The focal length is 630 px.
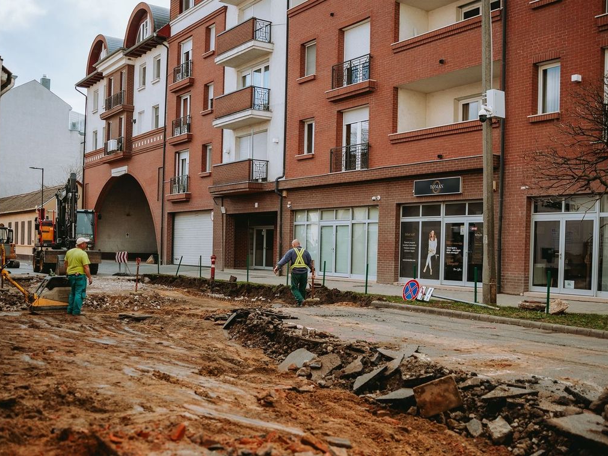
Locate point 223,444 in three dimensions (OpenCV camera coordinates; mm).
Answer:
(-613, 1650, 4814)

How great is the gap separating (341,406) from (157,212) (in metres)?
31.6

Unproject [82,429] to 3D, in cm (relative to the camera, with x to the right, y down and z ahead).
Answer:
(-177, 161, 505)

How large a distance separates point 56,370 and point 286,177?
20.0 meters

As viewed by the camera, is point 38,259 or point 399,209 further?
point 38,259

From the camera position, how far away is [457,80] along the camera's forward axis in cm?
2047

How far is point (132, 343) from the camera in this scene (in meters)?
10.3

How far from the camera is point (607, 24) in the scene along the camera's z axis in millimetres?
16110

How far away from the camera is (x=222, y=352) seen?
33.6 ft

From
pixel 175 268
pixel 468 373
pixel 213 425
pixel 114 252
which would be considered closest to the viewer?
pixel 213 425

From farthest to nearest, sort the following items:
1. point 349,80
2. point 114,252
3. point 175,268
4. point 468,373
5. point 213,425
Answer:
point 114,252, point 175,268, point 349,80, point 468,373, point 213,425

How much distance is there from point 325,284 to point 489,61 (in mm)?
9571

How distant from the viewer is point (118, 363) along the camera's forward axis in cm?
822

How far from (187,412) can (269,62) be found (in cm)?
2487

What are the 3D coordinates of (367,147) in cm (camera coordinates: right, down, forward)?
(229, -293, 2290)

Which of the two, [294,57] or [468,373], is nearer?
[468,373]

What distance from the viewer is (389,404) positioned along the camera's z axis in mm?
6944

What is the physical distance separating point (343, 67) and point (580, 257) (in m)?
11.7

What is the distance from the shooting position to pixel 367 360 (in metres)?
8.36

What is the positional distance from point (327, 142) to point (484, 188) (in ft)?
34.0

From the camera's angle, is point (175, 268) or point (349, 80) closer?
point (349, 80)

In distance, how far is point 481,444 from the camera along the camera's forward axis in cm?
594

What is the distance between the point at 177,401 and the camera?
6.25 metres
